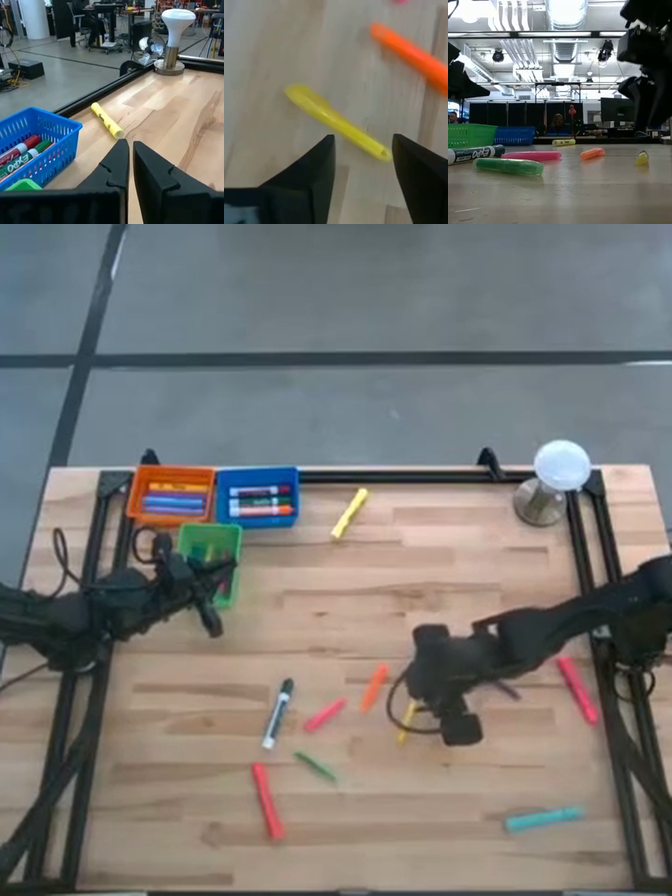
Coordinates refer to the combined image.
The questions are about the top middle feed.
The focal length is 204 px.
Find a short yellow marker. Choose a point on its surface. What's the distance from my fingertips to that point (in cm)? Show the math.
Where the fingertips would meet: pixel (368, 144), depth ~ 10.9 cm
Short yellow marker: pixel (336, 127), depth ~ 14.0 cm
Forward = object depth - fingertip depth = 14.0 - 10.9 = 3.1 cm
Right of the fingertips ~ -1.9 cm
Down from the fingertips ~ -0.7 cm
Distance = sqrt(forward**2 + right**2 + down**2) = sqrt(3.1**2 + (-1.9)**2 + (-0.7)**2) = 3.7 cm
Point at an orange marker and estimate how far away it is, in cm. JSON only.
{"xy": [420, 60], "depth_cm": 14.1}
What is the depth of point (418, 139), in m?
0.14
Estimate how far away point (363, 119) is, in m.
0.15
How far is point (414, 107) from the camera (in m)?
0.15
